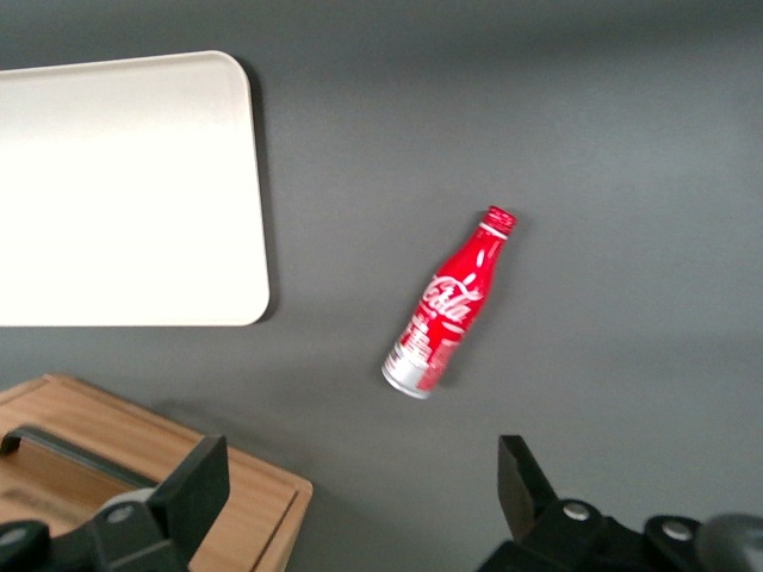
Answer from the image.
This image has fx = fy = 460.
Please work out how wide the bottle is. Report lengths in centimeters.
4.9 cm.
How long is the bottle physically (centimeters)?
18.8 cm.
